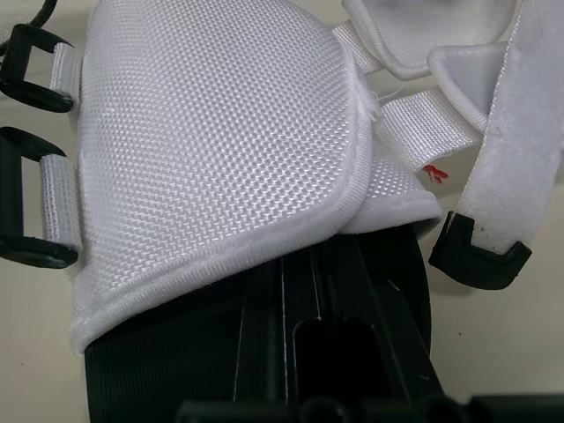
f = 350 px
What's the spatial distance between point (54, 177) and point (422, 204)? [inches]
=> around 3.6 in
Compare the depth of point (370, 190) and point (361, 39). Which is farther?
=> point (361, 39)
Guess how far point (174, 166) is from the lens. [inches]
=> around 3.0 in
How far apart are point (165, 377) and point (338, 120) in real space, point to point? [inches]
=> around 2.8 in
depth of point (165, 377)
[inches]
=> around 3.1 in
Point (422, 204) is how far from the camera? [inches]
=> around 3.2 in
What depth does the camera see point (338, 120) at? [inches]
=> around 3.2 in
